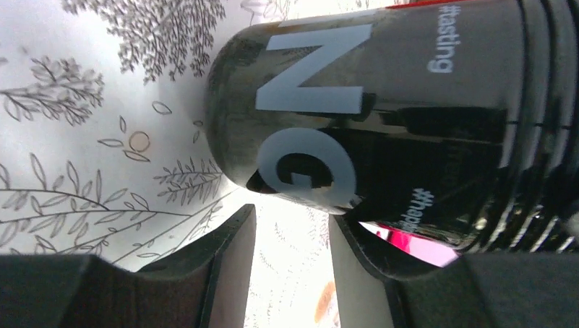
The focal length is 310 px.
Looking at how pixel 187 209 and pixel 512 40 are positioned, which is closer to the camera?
pixel 512 40

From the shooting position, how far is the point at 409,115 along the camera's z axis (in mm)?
77

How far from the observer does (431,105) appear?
74 millimetres

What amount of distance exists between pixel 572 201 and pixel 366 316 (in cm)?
5.2

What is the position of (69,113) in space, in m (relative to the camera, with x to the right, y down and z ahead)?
(-0.062, -0.014, 0.088)

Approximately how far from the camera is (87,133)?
0.093m

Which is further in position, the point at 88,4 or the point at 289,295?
the point at 289,295

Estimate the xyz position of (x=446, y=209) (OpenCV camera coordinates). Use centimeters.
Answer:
(4.2, 1.2, 8.1)

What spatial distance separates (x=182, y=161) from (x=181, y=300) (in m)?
0.080

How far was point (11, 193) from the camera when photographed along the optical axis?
8.2cm

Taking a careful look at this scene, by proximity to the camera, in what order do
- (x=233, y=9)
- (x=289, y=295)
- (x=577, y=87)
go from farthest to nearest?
(x=289, y=295) → (x=233, y=9) → (x=577, y=87)

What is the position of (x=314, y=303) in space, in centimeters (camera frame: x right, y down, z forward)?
(2.5, 13.7, 30.3)

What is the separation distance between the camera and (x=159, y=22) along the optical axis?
0.338 ft

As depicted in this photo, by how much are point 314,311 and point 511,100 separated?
289 mm

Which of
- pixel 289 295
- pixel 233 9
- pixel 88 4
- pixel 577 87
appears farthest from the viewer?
pixel 289 295

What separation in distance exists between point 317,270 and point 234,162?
20.3 cm

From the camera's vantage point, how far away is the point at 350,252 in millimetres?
88

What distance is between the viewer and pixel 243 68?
103 mm

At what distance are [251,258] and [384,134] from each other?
0.255 ft

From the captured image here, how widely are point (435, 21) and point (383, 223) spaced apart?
60mm

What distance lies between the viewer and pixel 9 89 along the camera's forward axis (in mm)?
76

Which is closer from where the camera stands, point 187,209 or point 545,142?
point 545,142

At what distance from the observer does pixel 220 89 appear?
0.108 metres
